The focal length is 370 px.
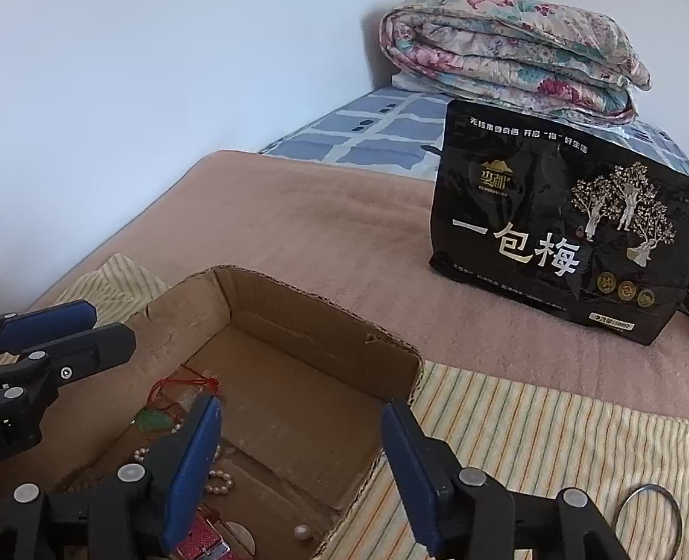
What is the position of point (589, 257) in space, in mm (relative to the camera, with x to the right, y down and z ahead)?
(197, -22, 250)

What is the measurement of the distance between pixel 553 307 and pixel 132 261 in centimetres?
42.2

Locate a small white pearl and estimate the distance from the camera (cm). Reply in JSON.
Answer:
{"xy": [302, 532], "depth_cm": 16.7}

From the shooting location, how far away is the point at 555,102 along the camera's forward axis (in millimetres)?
787

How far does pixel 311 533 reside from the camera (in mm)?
167

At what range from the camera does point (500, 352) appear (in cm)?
26.0

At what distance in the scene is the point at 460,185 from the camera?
282 mm

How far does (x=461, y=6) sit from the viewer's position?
71.9cm

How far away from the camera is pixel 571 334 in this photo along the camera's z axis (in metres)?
0.270

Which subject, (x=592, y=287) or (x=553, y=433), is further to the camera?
(x=592, y=287)

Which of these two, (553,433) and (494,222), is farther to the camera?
(494,222)

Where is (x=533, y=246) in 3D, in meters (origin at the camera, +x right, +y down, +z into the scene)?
(0.153, -0.029, 0.270)

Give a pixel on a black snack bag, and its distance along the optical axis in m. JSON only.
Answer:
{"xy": [565, 242], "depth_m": 0.258}

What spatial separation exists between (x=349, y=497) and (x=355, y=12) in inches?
41.20

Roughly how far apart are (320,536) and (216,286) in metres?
0.184

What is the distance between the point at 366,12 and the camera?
849 millimetres

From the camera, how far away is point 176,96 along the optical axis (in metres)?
0.460

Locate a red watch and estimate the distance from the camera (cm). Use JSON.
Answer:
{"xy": [212, 549], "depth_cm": 11.7}

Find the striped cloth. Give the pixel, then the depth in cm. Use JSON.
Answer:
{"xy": [534, 440], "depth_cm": 20.2}

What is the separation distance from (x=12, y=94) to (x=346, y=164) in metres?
0.470

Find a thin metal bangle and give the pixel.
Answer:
(649, 525)

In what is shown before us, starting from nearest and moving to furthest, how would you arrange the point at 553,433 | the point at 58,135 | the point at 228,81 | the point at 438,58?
the point at 553,433, the point at 58,135, the point at 228,81, the point at 438,58

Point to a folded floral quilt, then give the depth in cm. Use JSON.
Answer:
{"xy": [510, 49], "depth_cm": 75.6}
